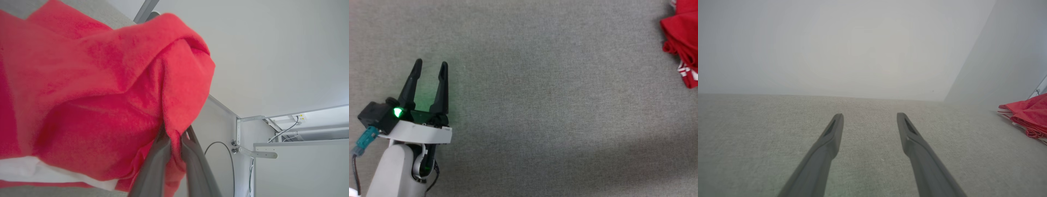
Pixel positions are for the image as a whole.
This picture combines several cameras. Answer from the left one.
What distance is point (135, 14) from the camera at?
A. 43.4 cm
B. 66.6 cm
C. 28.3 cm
A. 43.4 cm
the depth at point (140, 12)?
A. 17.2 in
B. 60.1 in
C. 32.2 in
A. 17.2 in
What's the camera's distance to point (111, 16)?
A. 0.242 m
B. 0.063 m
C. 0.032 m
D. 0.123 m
A. 0.242 m
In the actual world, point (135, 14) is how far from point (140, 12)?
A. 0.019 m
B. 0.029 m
A. 0.019 m
